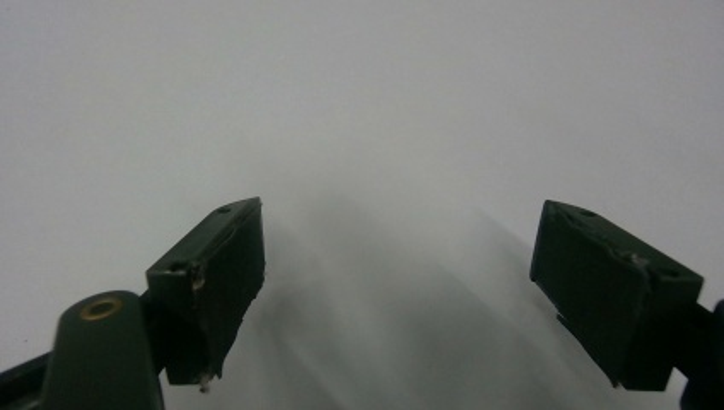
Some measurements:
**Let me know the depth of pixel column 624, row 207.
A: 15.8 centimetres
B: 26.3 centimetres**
A: 15.8 centimetres

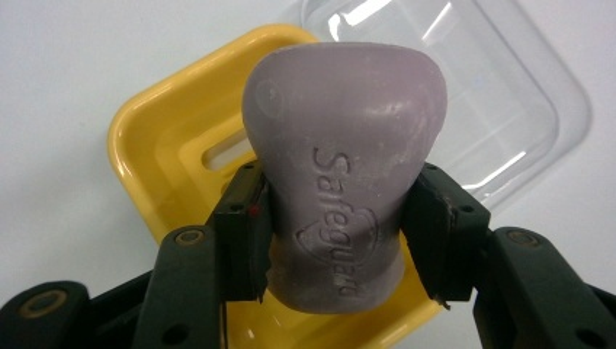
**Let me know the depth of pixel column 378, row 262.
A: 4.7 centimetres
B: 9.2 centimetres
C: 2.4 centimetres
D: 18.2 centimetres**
B: 9.2 centimetres

